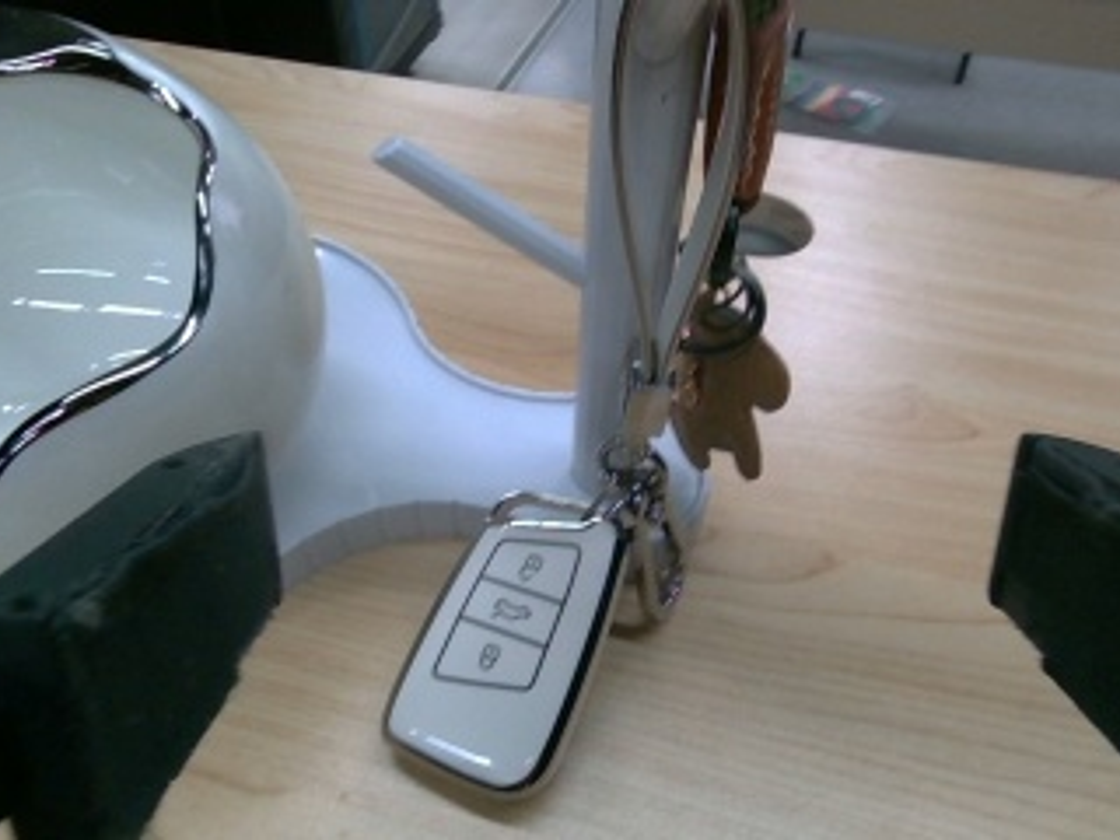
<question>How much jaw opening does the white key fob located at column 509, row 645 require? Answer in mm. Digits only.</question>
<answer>38</answer>
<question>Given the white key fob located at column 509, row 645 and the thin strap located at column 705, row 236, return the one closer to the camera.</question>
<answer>thin strap</answer>
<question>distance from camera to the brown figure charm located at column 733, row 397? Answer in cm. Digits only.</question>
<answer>17.7</answer>
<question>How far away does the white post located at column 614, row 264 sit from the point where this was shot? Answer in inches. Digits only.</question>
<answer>6.1</answer>
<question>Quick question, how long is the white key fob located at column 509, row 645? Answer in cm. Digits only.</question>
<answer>5.9</answer>
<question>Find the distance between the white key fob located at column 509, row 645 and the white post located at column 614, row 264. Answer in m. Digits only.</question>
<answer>0.086</answer>
